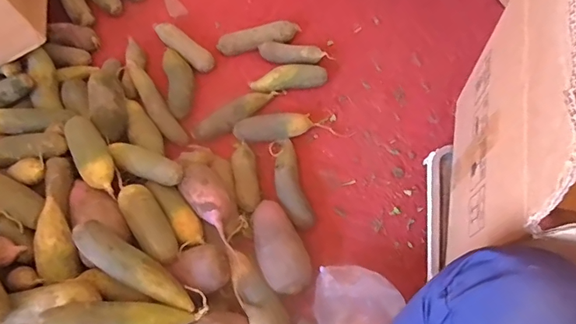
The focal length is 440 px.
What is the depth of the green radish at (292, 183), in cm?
82.2
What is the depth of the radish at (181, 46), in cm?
95.9
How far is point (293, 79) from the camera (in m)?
0.896
